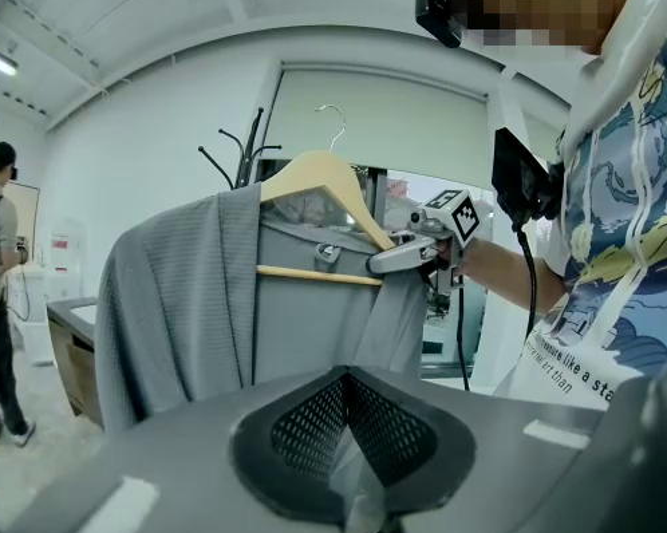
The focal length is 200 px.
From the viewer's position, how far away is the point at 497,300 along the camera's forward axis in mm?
965

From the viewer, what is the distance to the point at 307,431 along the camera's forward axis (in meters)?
0.070

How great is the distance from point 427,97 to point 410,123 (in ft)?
0.994

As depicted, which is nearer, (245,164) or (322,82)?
(245,164)

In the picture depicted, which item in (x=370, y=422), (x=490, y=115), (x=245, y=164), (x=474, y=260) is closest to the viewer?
(x=370, y=422)

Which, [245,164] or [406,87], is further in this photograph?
[406,87]

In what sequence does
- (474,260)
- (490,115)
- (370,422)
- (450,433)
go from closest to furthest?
(450,433) < (370,422) < (474,260) < (490,115)

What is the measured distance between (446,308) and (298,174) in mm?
1429

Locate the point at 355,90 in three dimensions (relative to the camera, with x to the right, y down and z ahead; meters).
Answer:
(0.133, -1.199, 1.119)

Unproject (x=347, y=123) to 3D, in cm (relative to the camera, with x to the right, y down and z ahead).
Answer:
(7.8, -90.4, 112.7)

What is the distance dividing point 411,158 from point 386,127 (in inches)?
10.28

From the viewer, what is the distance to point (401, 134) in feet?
3.619

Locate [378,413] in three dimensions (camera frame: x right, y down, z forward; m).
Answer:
(0.019, 0.064, 0.075)

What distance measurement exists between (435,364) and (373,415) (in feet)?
5.087

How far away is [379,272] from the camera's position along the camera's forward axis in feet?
0.910

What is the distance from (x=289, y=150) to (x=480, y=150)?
1.253 metres

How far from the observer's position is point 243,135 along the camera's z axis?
0.989 metres

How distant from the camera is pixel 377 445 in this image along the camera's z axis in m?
0.074

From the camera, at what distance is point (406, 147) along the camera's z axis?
3.620ft

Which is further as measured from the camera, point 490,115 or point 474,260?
point 490,115

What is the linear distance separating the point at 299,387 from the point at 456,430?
63 mm

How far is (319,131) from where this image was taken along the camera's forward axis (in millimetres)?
1141

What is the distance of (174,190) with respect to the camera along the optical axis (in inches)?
40.06
